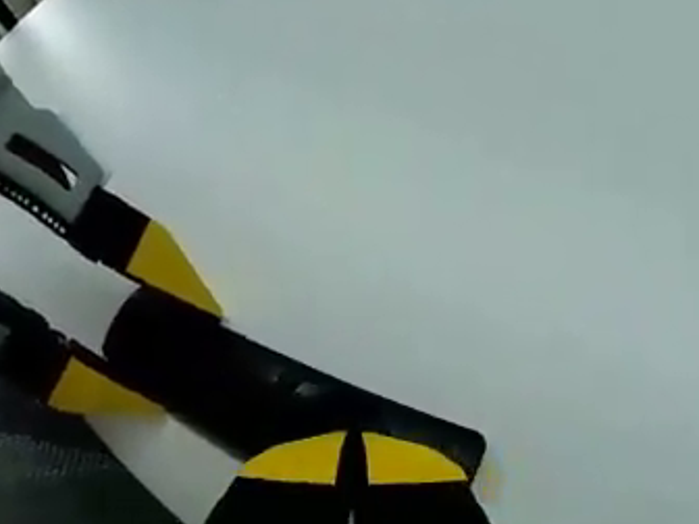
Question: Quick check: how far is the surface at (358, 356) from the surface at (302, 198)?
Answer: About 7.6 cm

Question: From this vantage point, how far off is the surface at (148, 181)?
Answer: About 22.3 cm

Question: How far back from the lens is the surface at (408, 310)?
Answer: About 16.1 cm

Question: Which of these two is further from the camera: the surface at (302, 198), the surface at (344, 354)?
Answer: The surface at (302, 198)

